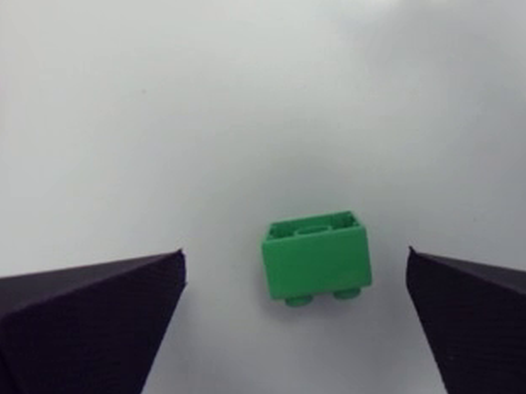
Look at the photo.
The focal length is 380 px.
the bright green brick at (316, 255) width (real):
34mm
